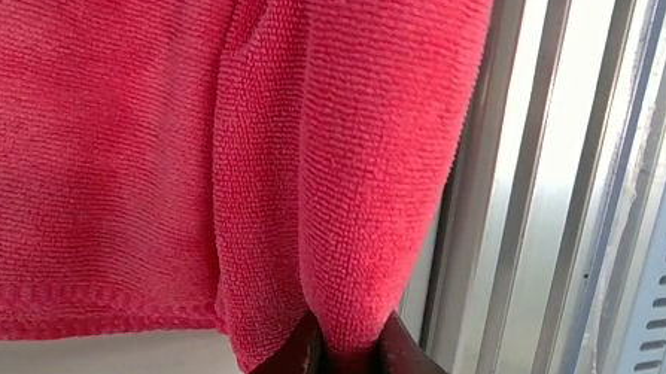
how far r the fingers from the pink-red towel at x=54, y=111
~8.6 centimeters
